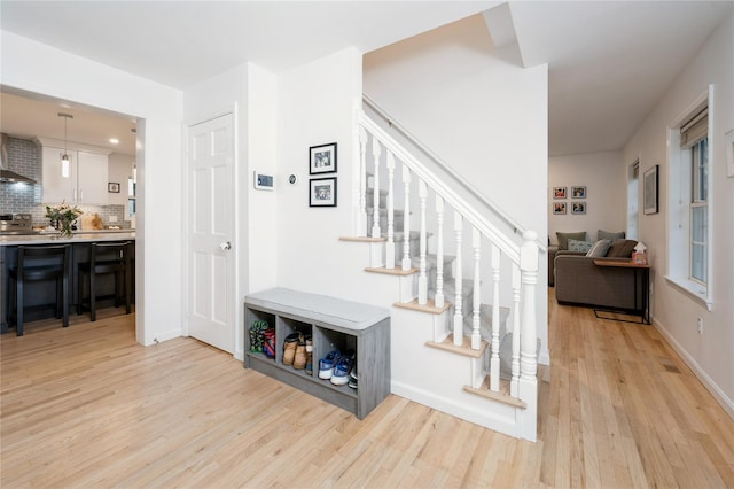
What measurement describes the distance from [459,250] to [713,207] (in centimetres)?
179

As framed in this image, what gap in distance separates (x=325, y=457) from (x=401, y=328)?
0.83 meters

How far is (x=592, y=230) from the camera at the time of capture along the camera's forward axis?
6609 millimetres

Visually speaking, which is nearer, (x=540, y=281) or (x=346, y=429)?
(x=346, y=429)

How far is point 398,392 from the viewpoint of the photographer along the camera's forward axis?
2.15 meters

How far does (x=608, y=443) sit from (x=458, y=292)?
1.03 m

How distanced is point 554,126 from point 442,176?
8.75 ft

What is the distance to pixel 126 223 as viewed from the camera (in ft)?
22.9

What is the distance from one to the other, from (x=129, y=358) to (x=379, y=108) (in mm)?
3024

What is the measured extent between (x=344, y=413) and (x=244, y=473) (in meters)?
0.63

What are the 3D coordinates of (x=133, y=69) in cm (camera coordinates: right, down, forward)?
(-193, -145, 277)

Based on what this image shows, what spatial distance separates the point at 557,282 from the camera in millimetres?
4559

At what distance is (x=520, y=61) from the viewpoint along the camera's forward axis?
2.68 meters

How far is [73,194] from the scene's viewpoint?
5.97 meters

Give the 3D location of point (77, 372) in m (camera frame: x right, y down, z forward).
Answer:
(-2.09, 0.92, 2.42)

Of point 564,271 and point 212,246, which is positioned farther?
point 564,271

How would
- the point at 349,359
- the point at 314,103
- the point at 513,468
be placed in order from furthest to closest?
the point at 314,103
the point at 349,359
the point at 513,468

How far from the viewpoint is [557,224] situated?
6938 mm

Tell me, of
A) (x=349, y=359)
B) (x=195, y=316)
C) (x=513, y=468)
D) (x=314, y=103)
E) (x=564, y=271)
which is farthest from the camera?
(x=564, y=271)

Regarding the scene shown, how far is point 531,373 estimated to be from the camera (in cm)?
172

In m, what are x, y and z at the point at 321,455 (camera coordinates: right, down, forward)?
(-0.22, 1.01, 1.61)

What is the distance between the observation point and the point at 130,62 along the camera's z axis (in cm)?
265

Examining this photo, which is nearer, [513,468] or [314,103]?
[513,468]
